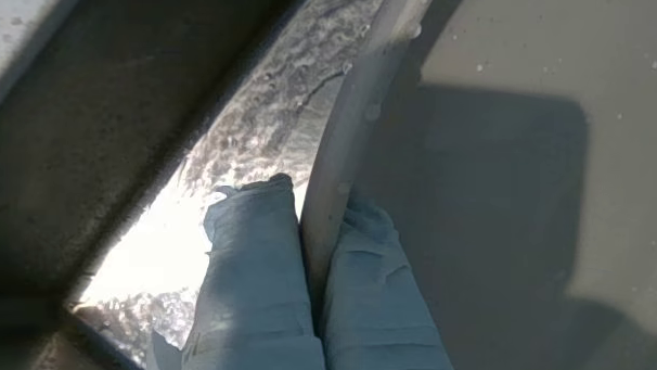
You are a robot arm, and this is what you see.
less depth (the point at column 336, row 45 vs the point at column 138, row 16) ... The point at column 138, row 16.
the point at column 164, row 230 range from camera ... 46 centimetres.
camera range to the point at column 106, row 351 ... 44 centimetres.
